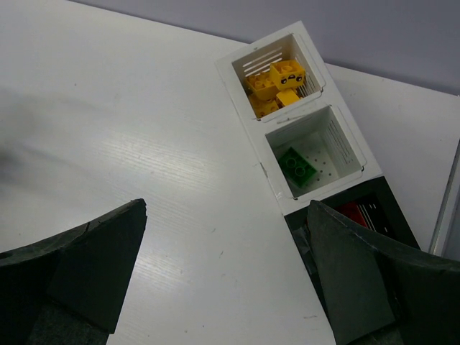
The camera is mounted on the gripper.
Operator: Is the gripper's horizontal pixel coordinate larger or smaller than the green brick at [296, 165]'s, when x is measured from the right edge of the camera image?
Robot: Larger
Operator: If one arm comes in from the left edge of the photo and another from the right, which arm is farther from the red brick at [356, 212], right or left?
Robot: Left
